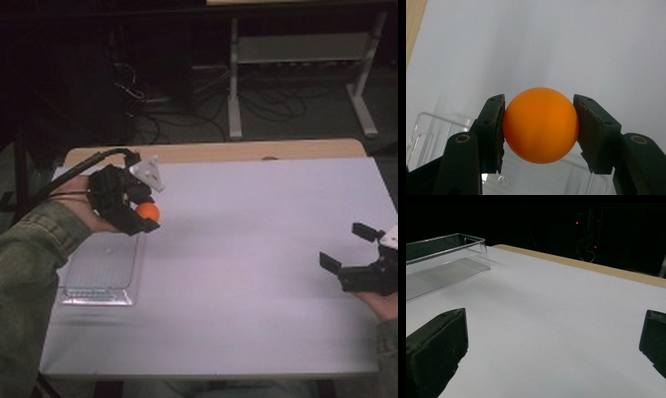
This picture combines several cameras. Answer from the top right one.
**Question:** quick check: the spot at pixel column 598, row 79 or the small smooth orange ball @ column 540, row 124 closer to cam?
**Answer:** the small smooth orange ball @ column 540, row 124

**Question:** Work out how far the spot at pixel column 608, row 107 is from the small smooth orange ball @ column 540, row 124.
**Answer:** 23 centimetres

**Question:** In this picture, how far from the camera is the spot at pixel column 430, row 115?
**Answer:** 32 centimetres

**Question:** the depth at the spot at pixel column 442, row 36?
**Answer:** 33 centimetres

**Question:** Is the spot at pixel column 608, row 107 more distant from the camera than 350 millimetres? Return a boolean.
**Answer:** false

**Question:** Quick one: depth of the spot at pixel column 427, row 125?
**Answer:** 32 centimetres

